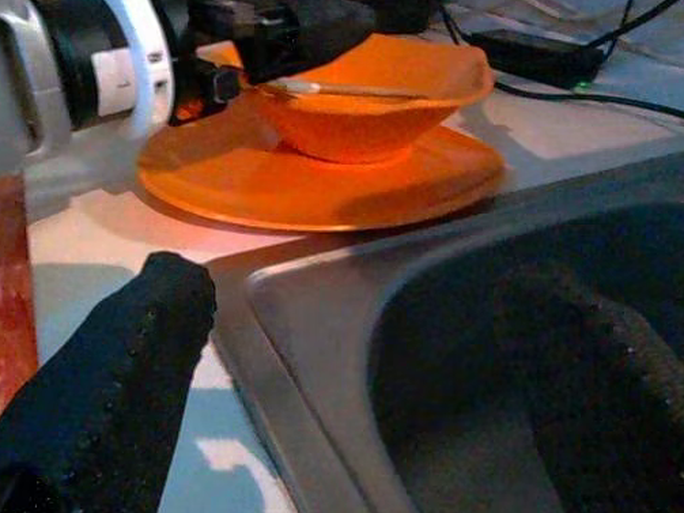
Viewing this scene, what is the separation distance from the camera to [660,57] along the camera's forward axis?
0.516 m

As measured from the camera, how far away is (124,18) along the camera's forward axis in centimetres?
19.1

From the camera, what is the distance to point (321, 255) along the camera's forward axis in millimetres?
284

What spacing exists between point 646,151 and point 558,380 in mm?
418

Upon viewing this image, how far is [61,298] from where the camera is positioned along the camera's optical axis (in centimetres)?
25.4

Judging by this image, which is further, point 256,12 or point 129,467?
point 256,12

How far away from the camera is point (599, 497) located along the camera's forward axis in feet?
0.249

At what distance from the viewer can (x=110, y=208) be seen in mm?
318

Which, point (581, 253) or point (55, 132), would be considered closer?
point (55, 132)

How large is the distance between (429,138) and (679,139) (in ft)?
0.726

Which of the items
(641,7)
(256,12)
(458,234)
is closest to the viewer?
(256,12)

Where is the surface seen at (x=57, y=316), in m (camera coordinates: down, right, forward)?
(0.027, -0.130, 0.244)

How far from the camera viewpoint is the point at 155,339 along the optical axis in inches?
2.98

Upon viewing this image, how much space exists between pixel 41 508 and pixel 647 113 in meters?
0.563

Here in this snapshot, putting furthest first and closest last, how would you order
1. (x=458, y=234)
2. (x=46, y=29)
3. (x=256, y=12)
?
(x=458, y=234) → (x=256, y=12) → (x=46, y=29)

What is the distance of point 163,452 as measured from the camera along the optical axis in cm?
8.0

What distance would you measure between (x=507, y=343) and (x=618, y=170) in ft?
1.157

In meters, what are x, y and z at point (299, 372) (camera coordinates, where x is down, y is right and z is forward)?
(0.046, -0.017, 0.222)

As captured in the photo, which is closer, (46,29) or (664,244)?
(46,29)

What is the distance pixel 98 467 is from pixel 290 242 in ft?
0.756

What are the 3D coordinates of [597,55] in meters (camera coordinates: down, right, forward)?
(-0.198, 0.251, 0.537)

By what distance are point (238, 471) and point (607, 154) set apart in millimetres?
371

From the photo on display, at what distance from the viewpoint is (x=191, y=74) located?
22.6 centimetres
